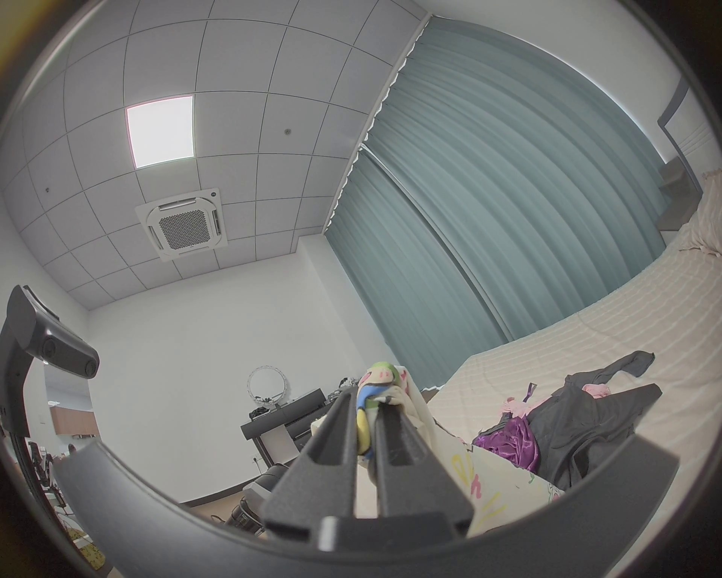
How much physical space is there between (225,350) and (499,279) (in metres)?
3.072

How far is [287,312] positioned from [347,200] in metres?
1.812

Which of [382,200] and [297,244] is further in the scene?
[297,244]

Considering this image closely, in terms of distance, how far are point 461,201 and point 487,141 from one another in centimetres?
51.3

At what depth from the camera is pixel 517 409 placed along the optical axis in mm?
443

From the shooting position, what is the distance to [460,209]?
141.5 cm

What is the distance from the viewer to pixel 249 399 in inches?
78.26

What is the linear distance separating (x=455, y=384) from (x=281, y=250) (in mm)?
3059

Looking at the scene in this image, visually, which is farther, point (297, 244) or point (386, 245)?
point (297, 244)

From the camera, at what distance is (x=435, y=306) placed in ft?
6.177

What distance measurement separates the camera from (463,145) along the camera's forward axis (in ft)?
3.946

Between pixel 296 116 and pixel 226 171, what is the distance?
863 millimetres

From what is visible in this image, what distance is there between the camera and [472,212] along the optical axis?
53.04 inches

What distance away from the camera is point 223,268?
8.746 feet

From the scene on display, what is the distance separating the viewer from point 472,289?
4.987 feet

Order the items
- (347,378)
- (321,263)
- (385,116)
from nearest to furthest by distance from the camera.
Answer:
1. (385,116)
2. (347,378)
3. (321,263)

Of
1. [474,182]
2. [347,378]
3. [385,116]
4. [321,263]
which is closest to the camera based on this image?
[474,182]

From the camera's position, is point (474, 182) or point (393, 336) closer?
point (474, 182)

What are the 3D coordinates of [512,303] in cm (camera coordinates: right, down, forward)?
(117.5, 10.8, 126.8)

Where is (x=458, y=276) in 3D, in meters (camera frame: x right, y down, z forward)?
(0.858, -0.114, 1.603)

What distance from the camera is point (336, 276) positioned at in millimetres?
2941

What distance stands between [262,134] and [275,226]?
1315 millimetres

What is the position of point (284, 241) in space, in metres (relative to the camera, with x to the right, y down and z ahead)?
(-1.210, -0.759, 2.920)
